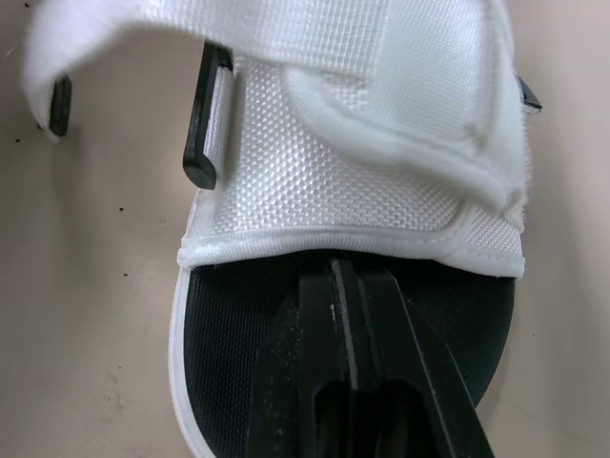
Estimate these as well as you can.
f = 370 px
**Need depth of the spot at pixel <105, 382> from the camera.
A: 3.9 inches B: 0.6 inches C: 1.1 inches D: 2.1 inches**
A: 3.9 inches

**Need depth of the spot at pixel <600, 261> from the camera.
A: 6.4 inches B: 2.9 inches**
A: 6.4 inches

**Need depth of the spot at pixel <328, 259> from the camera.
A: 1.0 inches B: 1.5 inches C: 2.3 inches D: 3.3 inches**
D: 3.3 inches

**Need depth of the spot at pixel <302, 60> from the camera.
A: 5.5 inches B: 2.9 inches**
B: 2.9 inches

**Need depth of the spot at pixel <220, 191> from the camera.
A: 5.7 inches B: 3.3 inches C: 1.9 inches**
B: 3.3 inches

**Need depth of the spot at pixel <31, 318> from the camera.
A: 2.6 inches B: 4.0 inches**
B: 4.0 inches

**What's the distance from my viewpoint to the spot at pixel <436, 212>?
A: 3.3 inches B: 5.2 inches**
A: 3.3 inches

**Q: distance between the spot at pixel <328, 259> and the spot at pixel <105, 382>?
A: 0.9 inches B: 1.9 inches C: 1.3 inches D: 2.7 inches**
D: 2.7 inches

